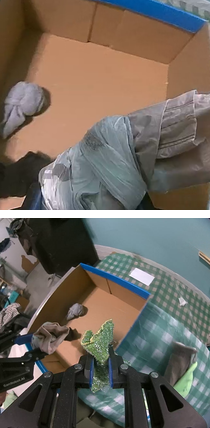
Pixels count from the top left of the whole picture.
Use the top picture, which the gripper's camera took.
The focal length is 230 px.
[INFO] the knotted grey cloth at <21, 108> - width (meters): 0.06
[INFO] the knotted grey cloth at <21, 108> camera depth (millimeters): 255
